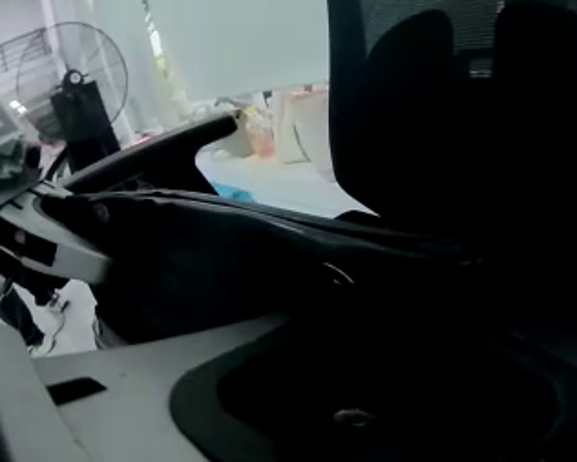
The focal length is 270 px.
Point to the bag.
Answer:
(223,241)

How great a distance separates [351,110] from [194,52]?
137.5 cm

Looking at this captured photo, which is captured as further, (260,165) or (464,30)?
(260,165)

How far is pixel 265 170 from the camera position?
1193mm

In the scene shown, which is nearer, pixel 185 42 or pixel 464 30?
pixel 464 30

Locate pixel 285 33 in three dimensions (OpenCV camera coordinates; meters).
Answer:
(-0.054, -0.696, 0.865)

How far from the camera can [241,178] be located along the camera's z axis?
1.280m

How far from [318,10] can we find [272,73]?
0.358 metres

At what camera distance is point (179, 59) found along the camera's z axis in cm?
150.1

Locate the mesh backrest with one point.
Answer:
[514,52]

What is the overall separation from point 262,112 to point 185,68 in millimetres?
739

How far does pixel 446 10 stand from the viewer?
0.227m

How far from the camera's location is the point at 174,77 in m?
1.663

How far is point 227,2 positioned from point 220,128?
100.8 cm

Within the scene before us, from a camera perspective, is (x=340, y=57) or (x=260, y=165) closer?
(x=340, y=57)

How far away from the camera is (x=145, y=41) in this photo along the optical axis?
1.773 metres

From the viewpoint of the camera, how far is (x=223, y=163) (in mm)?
1492

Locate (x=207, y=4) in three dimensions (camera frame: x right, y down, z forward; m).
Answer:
(-0.457, -0.997, 1.072)

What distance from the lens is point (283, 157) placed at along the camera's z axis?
3.607ft
